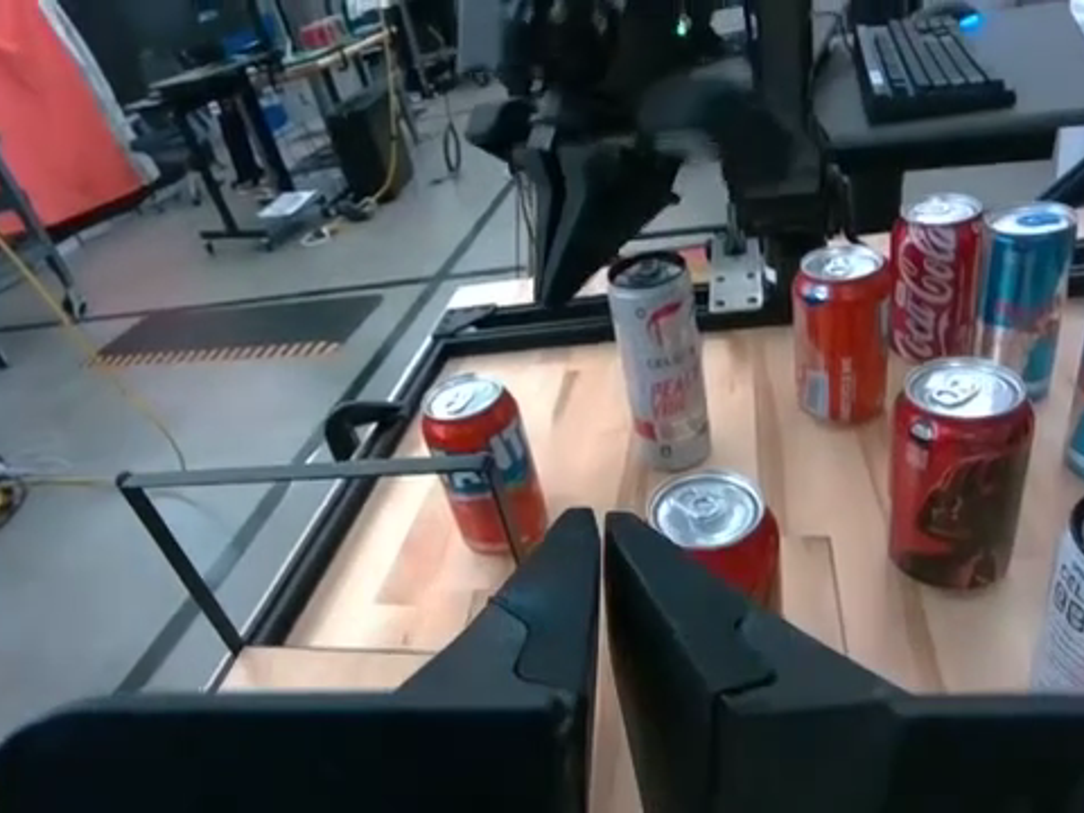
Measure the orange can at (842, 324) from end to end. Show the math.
True span ≈ 13.1 cm
Edges: (842, 245), (842, 423)
Span in pixels = 423 - 245 = 178 px
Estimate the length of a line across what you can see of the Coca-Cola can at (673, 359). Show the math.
True span ≈ 5.5 cm
Edges: (624, 369), (701, 354)
Span in pixels = sqrt((701 - 624)^2 + (369 - 354)^2) = 78 px
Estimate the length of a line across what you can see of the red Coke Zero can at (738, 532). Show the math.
True span ≈ 6.2 cm
Edges: (669, 481), (778, 562)
Span in pixels = sqrt((778 - 669)^2 + (562 - 481)^2) = 136 px
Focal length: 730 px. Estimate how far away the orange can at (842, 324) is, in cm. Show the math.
Distance = focal length * true span / span in pixels = 730 * 13.1 / 178 = 53.7 cm
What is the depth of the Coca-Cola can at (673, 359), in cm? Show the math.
Distance = focal length * true span / span in pixels = 730 * 5.5 / 78 = 51.5 cm
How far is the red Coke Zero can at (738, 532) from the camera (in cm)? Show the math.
Distance = focal length * true span / span in pixels = 730 * 6.2 / 136 = 33.3 cm
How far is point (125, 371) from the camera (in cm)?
329.2
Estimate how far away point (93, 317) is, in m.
4.011
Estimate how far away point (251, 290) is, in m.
3.835
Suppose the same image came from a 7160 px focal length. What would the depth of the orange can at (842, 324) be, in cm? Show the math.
Distance = focal length * true span / span in pixels = 7160 * 13.1 / 178 = 526.9 cm
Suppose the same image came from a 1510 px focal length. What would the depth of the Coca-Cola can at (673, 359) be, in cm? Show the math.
Distance = focal length * true span / span in pixels = 1510 * 5.5 / 78 = 106.5 cm
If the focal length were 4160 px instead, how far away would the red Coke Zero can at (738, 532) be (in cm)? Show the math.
Distance = focal length * true span / span in pixels = 4160 * 6.2 / 136 = 189.6 cm
